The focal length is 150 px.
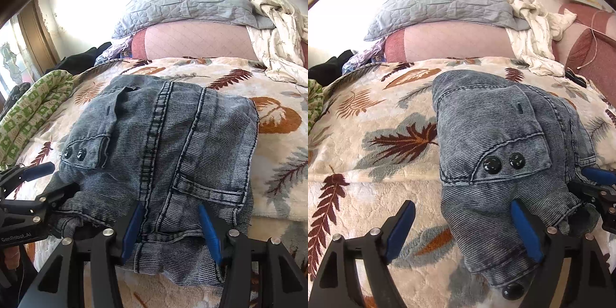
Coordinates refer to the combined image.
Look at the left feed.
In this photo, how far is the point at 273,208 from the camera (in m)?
0.094

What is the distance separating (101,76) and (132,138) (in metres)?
0.554

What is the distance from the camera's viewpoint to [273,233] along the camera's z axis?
0.274 ft

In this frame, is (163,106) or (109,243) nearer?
(109,243)

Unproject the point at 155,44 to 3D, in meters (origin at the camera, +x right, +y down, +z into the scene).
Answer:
(-0.010, -0.455, 0.476)

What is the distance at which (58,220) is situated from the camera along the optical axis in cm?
10.2

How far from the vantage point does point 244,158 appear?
0.349 ft

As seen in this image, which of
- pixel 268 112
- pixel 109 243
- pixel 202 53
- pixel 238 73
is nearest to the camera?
pixel 109 243

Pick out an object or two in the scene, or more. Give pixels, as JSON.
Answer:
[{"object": "leaf-patterned blanket", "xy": [297, 154]}, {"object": "rolled green-patterned cloth", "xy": [29, 118]}, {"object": "crumpled white floral garment", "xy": [280, 47]}]

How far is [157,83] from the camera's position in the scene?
0.545 ft

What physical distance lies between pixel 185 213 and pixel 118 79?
202mm

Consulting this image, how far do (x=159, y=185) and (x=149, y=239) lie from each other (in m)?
0.044

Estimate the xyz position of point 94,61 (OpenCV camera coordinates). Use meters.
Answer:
(-0.346, -0.526, 0.649)

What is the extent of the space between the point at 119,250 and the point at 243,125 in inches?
5.45

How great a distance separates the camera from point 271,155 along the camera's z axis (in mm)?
139

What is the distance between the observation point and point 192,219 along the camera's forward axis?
0.103 meters

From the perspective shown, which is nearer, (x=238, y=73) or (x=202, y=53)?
(x=238, y=73)

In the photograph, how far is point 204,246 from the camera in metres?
0.085
